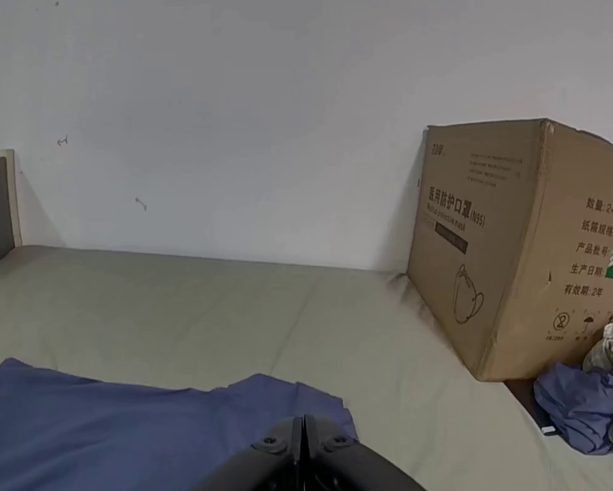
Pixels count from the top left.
estimated 3D distance, point (205,136) to point (418,351):
0.882 m
camera proximity point (418,351) vs point (104,57):
Point (418,351)
camera depth of point (344,330):
0.761 m
distance from camera to point (100,79):
1.000 m
measured depth of point (205,136):
1.069 m
point (218,258) distance from lens:
1.176 m
distance camera to point (418,0):
0.935 m
d(point (418,0), point (104,57)):
1.059 m
